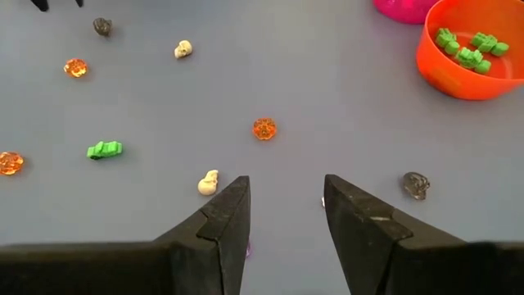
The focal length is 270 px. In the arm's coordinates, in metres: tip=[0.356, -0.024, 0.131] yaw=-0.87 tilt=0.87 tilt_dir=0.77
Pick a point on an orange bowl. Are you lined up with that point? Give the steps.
Orange bowl: at (470, 16)
Where the gripper would land if lowered vertically: (284, 243)
Offset right in the picture ≈ 0.214 m
Offset up in the picture ≈ 0.233 m
Picture right, in the arm's axes = (cos(yaw), sin(yaw)) = (cos(-0.87), sin(-0.87)) = (0.645, -0.764)
Picture up, in the arm's axes = (-sin(yaw), cos(yaw)) = (0.764, 0.645)
Move = offset right × picture right + offset up × picture up = 0.214 × (0.645, -0.764) + 0.233 × (0.764, 0.645) = (0.316, -0.013) m
Goal = tip + move = (0.356, -0.024) + (0.316, -0.013) = (0.672, -0.037) m
Length of the move = √(0.316² + (-0.013)²) = 0.316 m
Lined up (within 0.02 m)? 0.316 ≥ 0.02, so no
